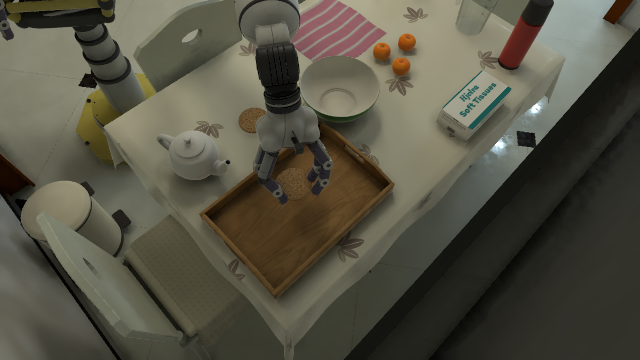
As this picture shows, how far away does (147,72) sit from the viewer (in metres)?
1.444

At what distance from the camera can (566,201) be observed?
6.309 feet

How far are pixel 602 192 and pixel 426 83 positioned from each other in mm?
631

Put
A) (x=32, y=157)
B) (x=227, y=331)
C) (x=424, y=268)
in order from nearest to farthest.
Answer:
(x=227, y=331) < (x=424, y=268) < (x=32, y=157)

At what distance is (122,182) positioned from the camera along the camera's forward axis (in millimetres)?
2125

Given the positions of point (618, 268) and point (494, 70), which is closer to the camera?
point (618, 268)

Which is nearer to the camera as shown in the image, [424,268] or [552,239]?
[552,239]

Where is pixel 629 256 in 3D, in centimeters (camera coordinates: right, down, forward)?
(45.6, 11.3, 64.3)

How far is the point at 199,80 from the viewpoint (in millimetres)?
1477

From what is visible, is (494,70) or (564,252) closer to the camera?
(564,252)

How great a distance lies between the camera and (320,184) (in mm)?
1125

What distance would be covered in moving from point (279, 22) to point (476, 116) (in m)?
0.702

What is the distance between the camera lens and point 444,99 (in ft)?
4.798

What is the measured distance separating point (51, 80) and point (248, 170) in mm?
1777

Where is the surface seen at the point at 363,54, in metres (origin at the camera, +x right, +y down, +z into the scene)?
(0.155, -0.447, 1.554)

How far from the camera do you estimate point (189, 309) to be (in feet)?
4.539

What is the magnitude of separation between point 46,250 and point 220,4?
130.1cm

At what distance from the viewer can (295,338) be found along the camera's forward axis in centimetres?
121.0

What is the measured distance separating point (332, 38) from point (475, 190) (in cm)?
107.6

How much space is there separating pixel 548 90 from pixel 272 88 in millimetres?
1262

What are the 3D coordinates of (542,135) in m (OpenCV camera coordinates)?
(1.185, -0.237, 2.326)

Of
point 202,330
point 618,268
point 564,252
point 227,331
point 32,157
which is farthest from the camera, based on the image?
point 32,157

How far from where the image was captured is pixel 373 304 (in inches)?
73.53
